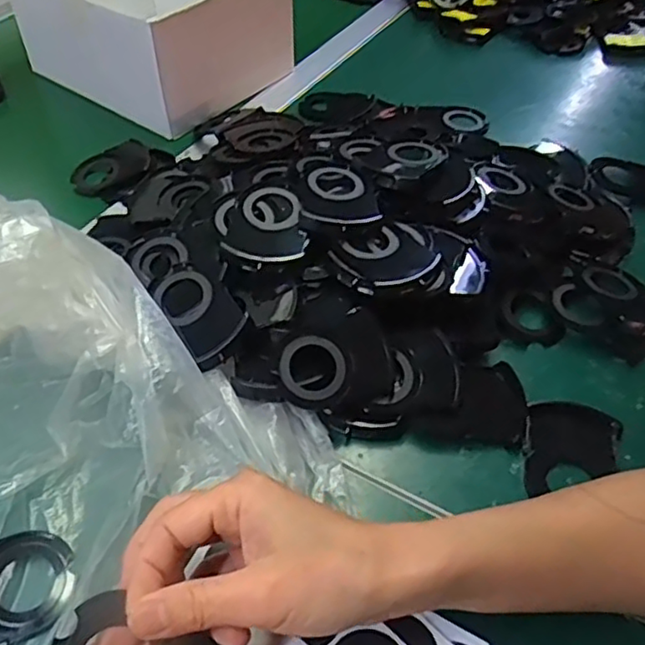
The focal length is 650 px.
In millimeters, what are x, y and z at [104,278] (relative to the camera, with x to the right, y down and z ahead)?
(-144, -29, 422)

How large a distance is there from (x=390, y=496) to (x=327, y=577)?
0.118 metres

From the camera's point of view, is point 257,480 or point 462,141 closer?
point 257,480

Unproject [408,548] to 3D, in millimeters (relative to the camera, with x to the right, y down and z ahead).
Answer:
(38, 100, 287)

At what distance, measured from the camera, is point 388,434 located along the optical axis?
0.414 m

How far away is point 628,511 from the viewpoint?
31.3cm

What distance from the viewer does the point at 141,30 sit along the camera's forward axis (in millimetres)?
565

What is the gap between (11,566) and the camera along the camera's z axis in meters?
0.345

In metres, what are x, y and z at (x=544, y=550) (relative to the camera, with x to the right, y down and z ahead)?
(0.103, 0.105, 0.303)

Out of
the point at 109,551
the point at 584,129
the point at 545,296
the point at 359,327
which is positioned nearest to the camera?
the point at 109,551

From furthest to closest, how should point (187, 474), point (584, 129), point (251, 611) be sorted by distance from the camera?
1. point (584, 129)
2. point (187, 474)
3. point (251, 611)

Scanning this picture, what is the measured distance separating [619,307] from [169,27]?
1.454 feet

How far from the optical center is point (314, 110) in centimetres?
67.4

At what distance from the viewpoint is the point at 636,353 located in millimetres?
457

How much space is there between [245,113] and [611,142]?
36.1cm

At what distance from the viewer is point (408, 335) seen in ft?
1.373

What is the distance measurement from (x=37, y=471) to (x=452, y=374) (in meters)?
0.259

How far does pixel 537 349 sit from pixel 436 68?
1.616 feet

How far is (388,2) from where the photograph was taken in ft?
2.752

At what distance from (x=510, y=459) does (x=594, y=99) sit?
461 mm

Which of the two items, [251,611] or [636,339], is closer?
[251,611]

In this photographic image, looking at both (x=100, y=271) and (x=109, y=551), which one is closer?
(x=109, y=551)

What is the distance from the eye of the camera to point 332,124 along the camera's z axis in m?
0.635
